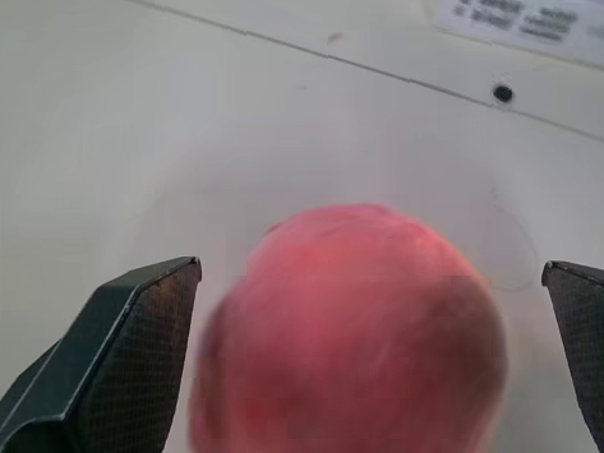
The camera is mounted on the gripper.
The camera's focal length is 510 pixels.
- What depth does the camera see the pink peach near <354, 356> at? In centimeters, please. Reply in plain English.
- Seen from the camera, the pink peach near <354, 356> lies at a depth of 7.9 centimeters.
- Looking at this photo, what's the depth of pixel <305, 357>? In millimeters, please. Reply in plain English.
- Pixel <305, 357> lies at roughly 85 millimeters from the camera.
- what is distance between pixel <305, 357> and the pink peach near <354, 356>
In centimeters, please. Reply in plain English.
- The pink peach near <354, 356> lies at a distance from pixel <305, 357> of about 1.0 centimeters.
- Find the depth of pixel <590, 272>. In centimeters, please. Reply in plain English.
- Seen from the camera, pixel <590, 272> lies at a depth of 8.7 centimeters.
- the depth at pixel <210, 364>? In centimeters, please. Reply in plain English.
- The camera is separated from pixel <210, 364> by 9.3 centimeters.
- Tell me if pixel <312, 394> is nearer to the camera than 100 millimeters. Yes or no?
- yes
